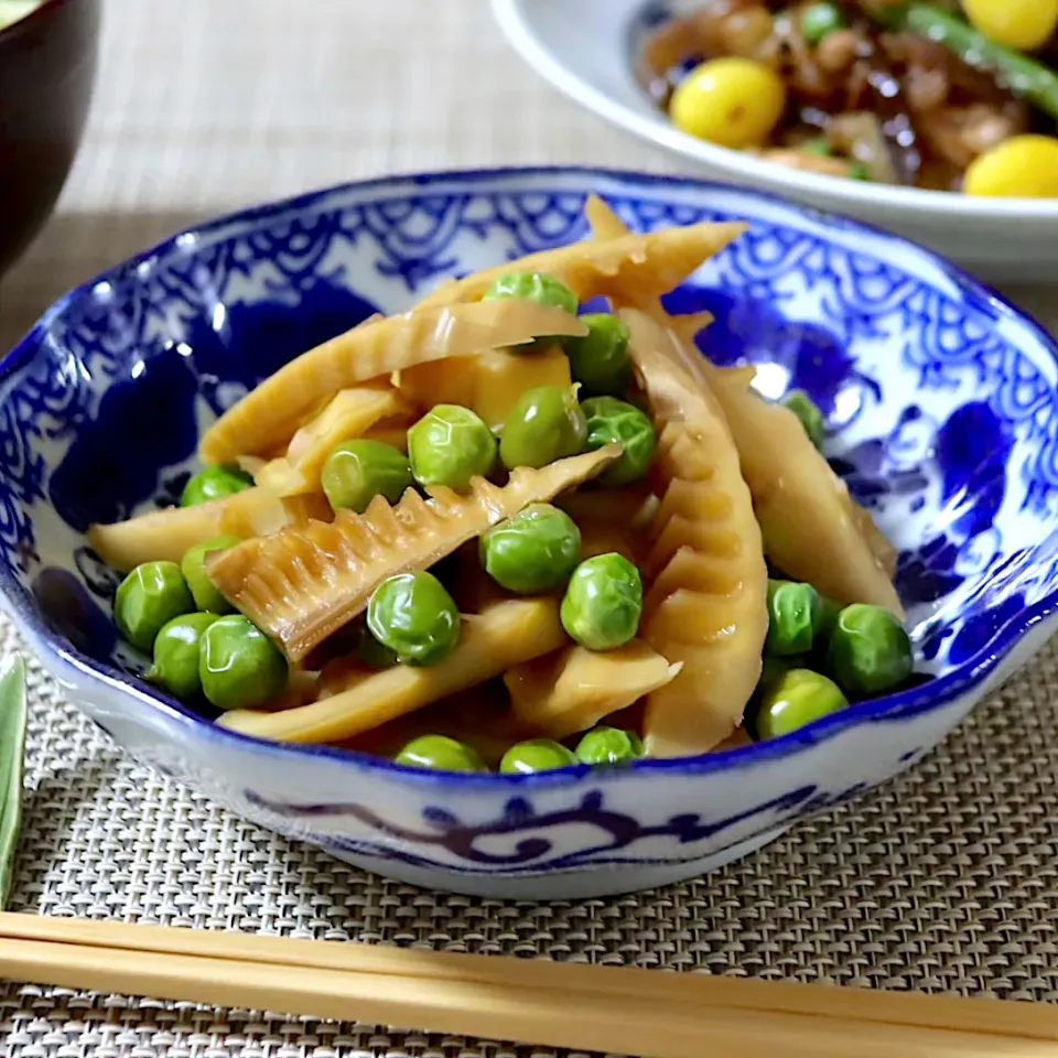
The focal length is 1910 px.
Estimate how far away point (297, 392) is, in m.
0.21
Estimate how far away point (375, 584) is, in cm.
18.5
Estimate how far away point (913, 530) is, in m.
0.22
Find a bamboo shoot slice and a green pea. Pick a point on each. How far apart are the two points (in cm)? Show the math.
Bamboo shoot slice: at (697, 568), depth ≈ 18.9 cm
Green pea: at (603, 602), depth ≈ 17.9 cm
Gap in the image plane ≈ 1.0 cm
Depth gap = 18.9 - 17.9 = 1.0 cm
Total distance = √(gap in the image plane² + depth gap²) = √(1.0² + 1.0²) = 1.4 cm
